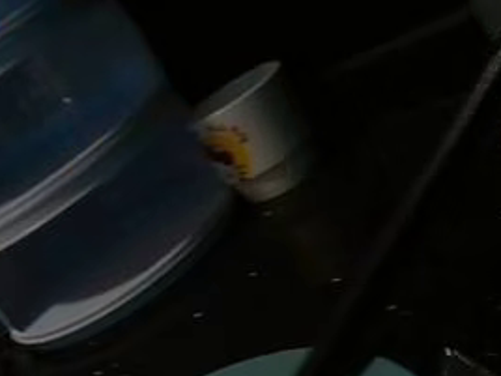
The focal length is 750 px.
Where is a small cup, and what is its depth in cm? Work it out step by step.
Pixel: (253, 133)
Edge pixels: (214, 158), (298, 116)
Apparent size = √((298 − 214)² + (158 − 116)²) = 94 px
Physical size ≈ 6.9 cm
Distance from the camera = focal length × physical size / apparent size = 750 × 6.9 / 94 = 55.1 cm
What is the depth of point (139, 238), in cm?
58.1
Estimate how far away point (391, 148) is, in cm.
51.7
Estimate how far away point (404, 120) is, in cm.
54.6
